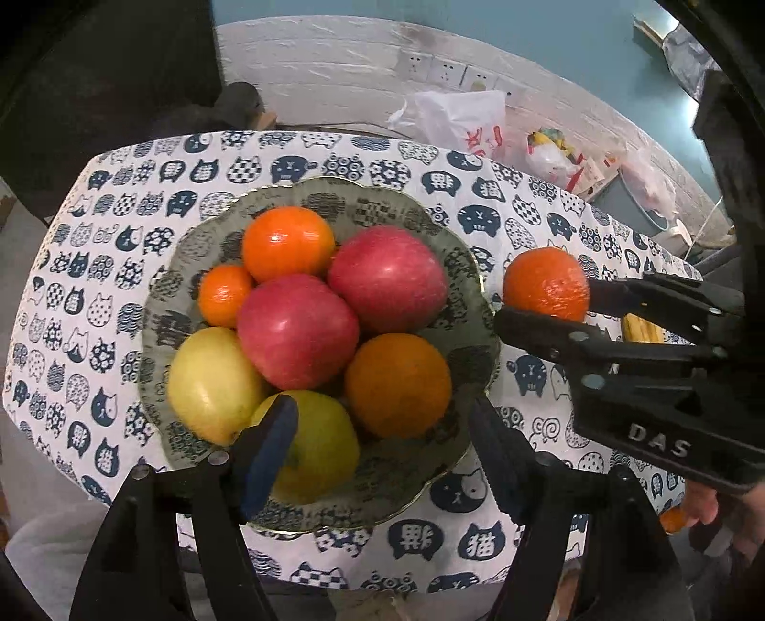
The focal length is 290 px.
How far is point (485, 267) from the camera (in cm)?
23.0
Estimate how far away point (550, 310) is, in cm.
11.5
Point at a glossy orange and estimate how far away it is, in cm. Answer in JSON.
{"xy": [287, 244], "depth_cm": 17.8}
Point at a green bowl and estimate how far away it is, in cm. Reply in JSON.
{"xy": [459, 268], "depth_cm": 19.1}
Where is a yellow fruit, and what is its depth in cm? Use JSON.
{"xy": [211, 382], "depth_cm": 14.1}
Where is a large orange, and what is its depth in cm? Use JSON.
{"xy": [398, 385], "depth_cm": 14.9}
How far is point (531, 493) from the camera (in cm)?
6.2
